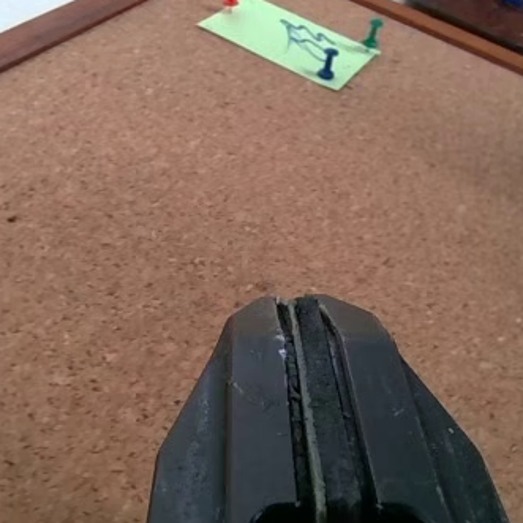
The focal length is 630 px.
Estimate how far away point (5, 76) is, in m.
0.221
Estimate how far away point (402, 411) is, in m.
0.067
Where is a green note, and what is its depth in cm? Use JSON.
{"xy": [270, 30], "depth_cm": 28.7}
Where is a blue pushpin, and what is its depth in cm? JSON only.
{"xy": [326, 73], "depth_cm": 26.7}
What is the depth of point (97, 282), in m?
0.167
